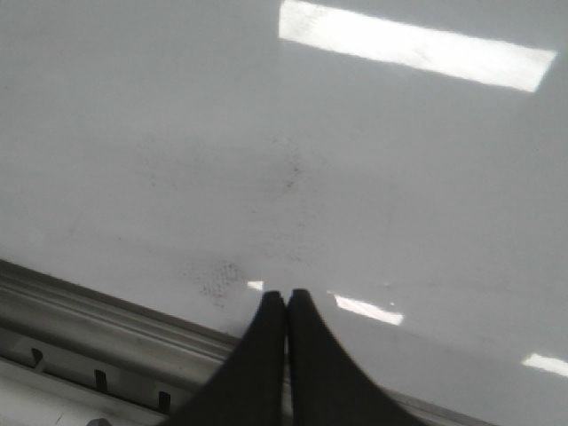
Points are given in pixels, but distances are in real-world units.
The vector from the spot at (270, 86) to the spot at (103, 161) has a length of 7 cm.
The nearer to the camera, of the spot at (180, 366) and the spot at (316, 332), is the spot at (316, 332).
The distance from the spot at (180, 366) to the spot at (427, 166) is 11 cm.
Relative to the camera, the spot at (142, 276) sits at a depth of 16 cm.
